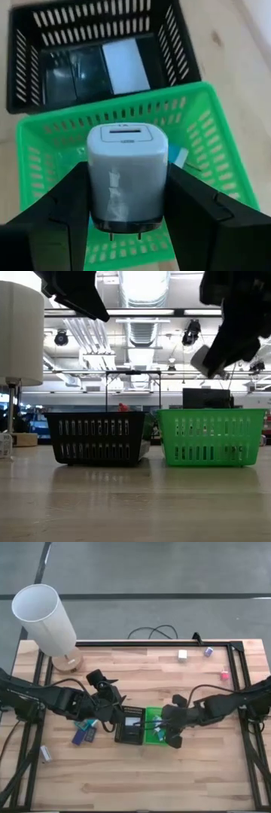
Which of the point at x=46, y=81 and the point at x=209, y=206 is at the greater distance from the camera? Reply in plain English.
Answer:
My answer is the point at x=46, y=81.
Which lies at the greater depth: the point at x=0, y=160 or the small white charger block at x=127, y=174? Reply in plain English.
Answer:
The point at x=0, y=160.
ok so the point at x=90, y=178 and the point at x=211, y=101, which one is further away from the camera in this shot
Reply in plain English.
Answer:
Looks like the point at x=211, y=101.
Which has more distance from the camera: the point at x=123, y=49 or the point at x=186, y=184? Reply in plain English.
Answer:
The point at x=123, y=49 is the more distant one.
